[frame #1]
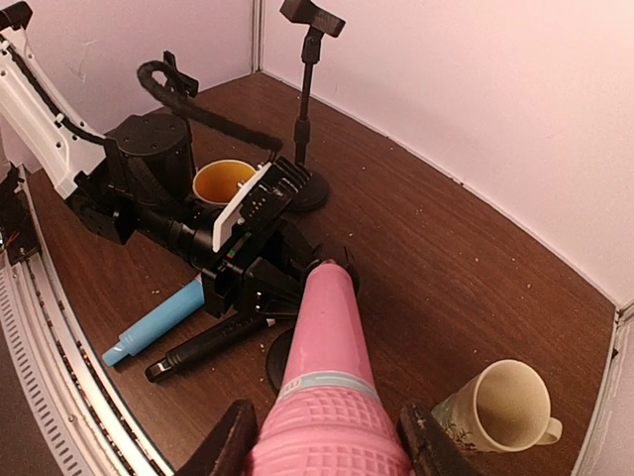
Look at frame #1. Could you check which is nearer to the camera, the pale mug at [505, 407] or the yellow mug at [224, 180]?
pale mug
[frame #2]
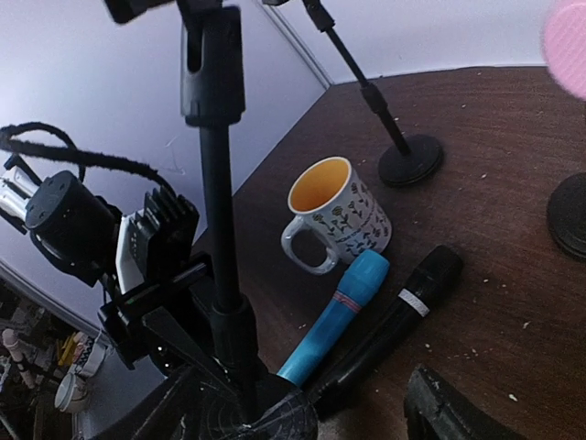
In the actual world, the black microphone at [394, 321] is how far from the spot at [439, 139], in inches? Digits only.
12.3
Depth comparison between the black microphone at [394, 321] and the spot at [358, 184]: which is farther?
spot at [358, 184]
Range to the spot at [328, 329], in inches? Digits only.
13.1
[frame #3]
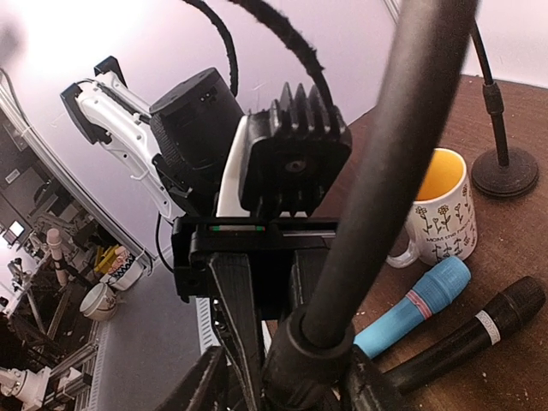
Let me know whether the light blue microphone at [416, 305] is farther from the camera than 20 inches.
Nope.
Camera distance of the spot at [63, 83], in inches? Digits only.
21.3
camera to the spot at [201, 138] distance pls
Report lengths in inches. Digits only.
7.1
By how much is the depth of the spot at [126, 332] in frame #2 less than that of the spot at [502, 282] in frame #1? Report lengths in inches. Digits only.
13.2
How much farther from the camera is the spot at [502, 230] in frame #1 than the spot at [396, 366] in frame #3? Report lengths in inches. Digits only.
13.3
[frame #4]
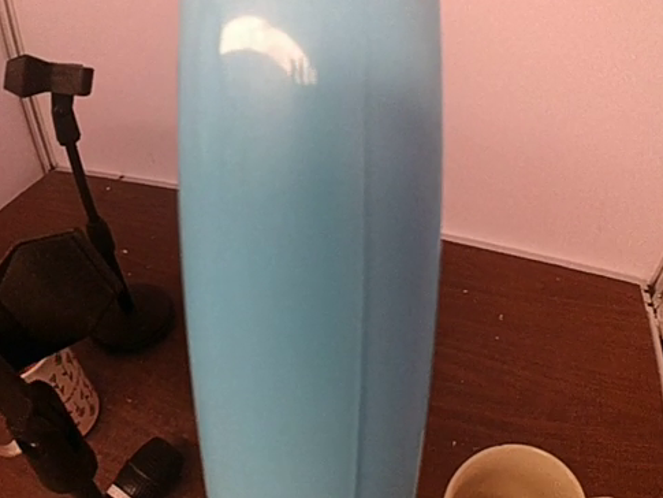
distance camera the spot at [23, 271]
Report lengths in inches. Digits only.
6.0
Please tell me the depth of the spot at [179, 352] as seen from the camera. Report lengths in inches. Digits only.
19.4
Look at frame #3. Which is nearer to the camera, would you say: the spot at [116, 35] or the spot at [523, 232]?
spot at [523, 232]
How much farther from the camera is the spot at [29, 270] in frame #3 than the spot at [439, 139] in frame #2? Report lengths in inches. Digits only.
88.7
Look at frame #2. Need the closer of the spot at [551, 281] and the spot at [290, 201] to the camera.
spot at [551, 281]
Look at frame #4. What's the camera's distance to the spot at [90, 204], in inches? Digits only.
16.6
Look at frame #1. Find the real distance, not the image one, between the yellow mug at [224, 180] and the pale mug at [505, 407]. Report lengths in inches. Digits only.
18.4
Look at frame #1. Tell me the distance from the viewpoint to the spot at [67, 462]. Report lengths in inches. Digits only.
10.1
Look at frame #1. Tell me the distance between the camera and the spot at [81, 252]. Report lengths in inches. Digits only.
17.7
